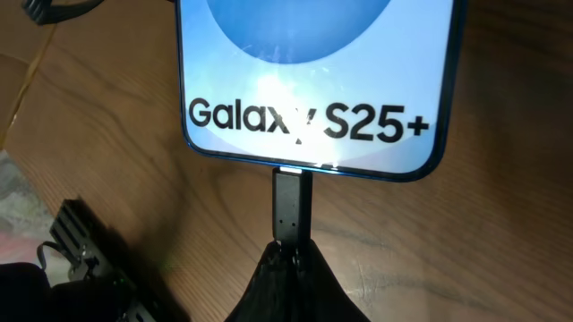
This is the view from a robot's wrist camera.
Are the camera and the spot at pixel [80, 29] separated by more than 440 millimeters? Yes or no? yes
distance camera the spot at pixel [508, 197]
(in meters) 0.216 meters, roughly.
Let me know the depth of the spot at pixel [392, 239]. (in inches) Maybe 9.8 inches.
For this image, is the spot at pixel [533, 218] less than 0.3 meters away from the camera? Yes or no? yes
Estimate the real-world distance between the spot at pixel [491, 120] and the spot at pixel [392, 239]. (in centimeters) Around 12.5 centimeters, point to point.
